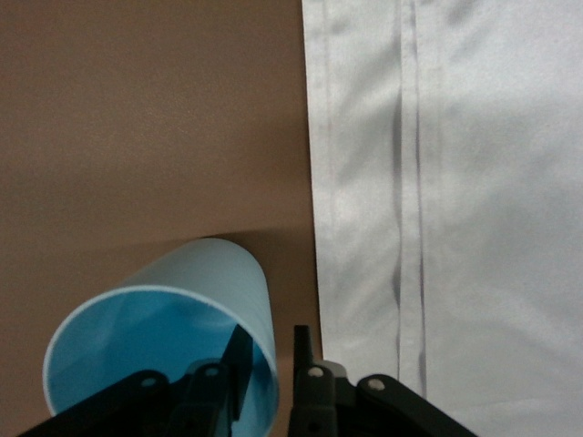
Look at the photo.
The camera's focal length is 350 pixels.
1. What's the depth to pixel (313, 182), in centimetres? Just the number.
17.9
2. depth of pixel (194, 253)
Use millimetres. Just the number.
146
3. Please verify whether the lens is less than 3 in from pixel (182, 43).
no
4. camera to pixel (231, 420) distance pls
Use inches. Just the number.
4.8
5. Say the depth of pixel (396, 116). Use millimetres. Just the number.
170
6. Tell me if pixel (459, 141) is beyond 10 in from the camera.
no
